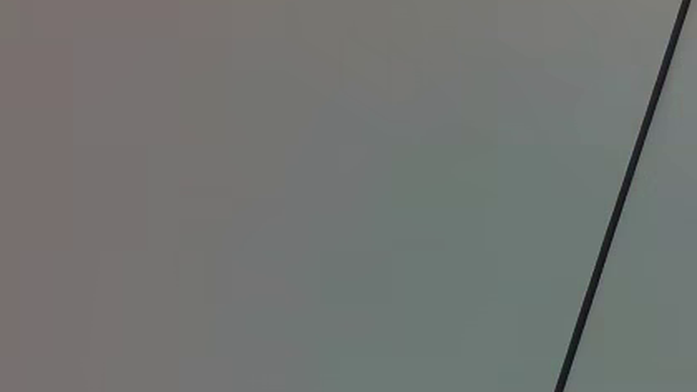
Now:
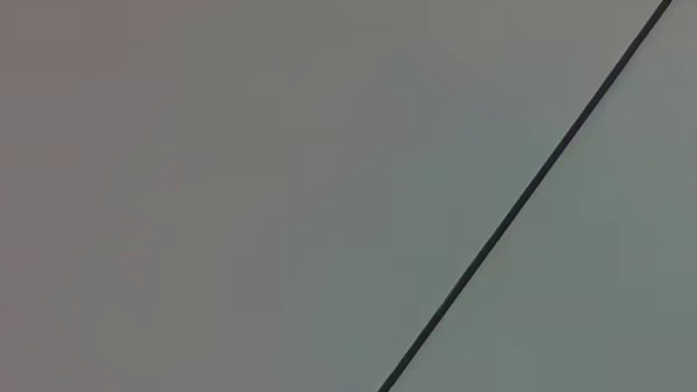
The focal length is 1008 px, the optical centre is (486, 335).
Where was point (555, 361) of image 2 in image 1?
[694, 390]
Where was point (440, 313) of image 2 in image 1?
[563, 377]
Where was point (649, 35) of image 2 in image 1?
[683, 30]
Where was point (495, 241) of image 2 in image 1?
[594, 288]
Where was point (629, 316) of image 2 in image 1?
out of view
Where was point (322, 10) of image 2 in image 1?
[355, 118]
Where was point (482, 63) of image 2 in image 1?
[525, 116]
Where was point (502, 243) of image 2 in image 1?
[602, 288]
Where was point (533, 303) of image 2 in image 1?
[653, 338]
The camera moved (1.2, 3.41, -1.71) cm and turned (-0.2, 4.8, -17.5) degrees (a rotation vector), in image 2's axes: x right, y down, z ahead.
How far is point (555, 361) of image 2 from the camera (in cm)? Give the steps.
In image 1: (694, 390)
Lens distortion: small
Corrected for the turn = (694, 390) rotated by (0.2, -4.8, 17.5) degrees = (583, 432)
Parallax in y = 432 − 361 = 71 px
Pixels from centre = 432 − 335 = 97 px
Depth = (focal length × move down − pixels from centre × move ahead) / parallax = (1008 × 3.41 − 97 × (-1.71)) / 71 = (3437.28 − (-165.87)) / 71 = 3603.15 / 71 = 50.7 cm
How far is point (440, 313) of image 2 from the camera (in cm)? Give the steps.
In image 1: (563, 377)
Lens distortion: small
Corrected for the turn = (563, 377) rotated by (0.2, -4.8, 17.5) degrees = (464, 382)
Parallax in y = 382 − 313 = 69 px
Pixels from centre = 382 − 335 = 47 px
Depth = (focal length × move down − pixels from centre × move ahead) / parallax = (1008 × 3.41 − 47 × (-1.71)) / 69 = (3437.28 − (-80.37)) / 69 = 3517.65 / 69 = 51.0 cm
